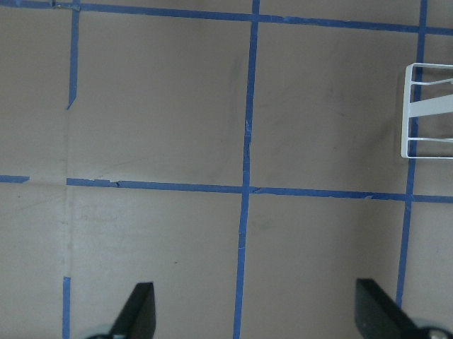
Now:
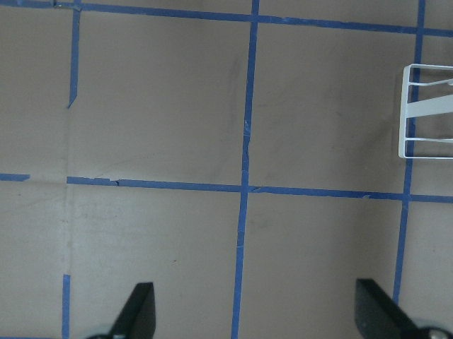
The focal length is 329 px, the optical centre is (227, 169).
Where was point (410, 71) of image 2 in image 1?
[412, 70]
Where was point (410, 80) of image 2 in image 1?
[413, 80]
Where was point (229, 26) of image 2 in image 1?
[230, 26]
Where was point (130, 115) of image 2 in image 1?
[130, 116]
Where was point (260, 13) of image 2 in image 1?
[260, 13]
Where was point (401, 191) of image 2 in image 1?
[404, 192]
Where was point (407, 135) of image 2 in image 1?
[409, 135]
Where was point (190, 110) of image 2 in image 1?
[191, 111]
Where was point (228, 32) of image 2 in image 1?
[229, 32]
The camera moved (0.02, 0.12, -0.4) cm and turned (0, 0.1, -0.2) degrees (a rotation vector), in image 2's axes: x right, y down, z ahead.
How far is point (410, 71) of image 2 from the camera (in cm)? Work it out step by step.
Match in image 1: (412, 70)
Lens distortion: small
Corrected for the turn = (412, 70) rotated by (0, -0.1, 0.2) degrees = (412, 71)
Parallax in x = 412 - 410 = 2 px, too small to triangulate
Depth by eye ≈ 46.8 cm
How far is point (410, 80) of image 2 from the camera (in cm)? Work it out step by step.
Match in image 1: (413, 80)
Lens distortion: small
Corrected for the turn = (413, 80) rotated by (0, -0.1, 0.2) degrees = (413, 81)
Parallax in x = 413 - 410 = 3 px, too small to triangulate
Depth by eye ≈ 46.9 cm
